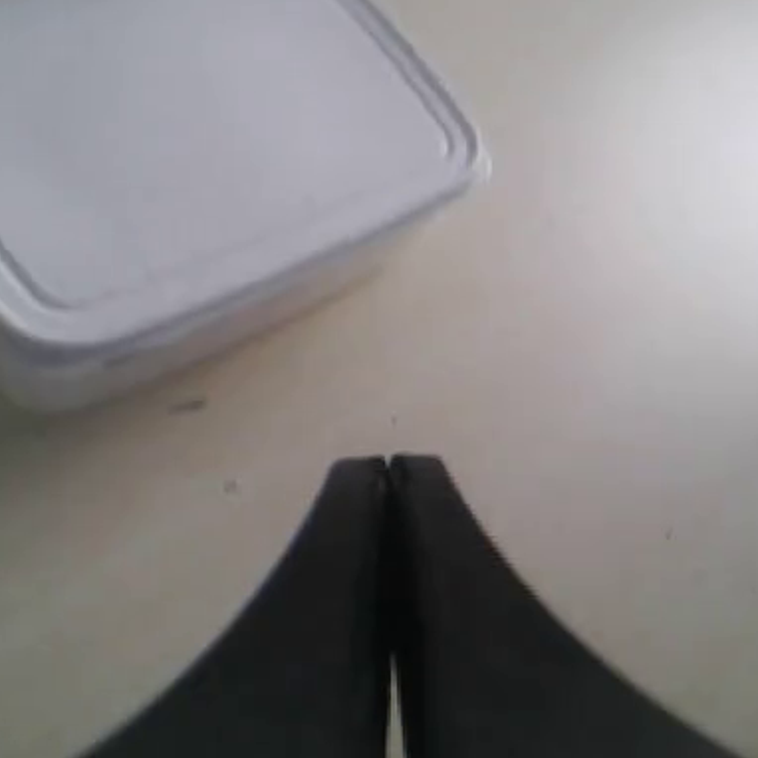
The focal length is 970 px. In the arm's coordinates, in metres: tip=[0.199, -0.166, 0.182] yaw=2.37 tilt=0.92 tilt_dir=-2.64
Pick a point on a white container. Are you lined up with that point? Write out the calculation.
White container: pixel (155, 155)
Going straight down, the gripper lands at: (138, 694)
Offset right in the image: about -0.021 m
Offset up in the image: about 0.150 m
Image right, in the arm's axes = (cos(yaw), sin(yaw)) = (cos(2.37), sin(2.37)) = (-0.717, 0.697)
Image up, in the arm's axes = (-sin(yaw), cos(yaw)) = (-0.697, -0.717)
Move = offset right * image right + offset up * image up = -0.021 * (-0.717, 0.697) + 0.150 * (-0.697, -0.717) = (-0.089, -0.122) m
New position = tip + move = (0.199, -0.166) + (-0.089, -0.122) = (0.110, -0.288) m
Length of the move = sqrt((-0.089)^2 + (-0.122)^2) = 0.151 m
Lined up (within 0.02 m)? 0.151 >= 0.02, so no
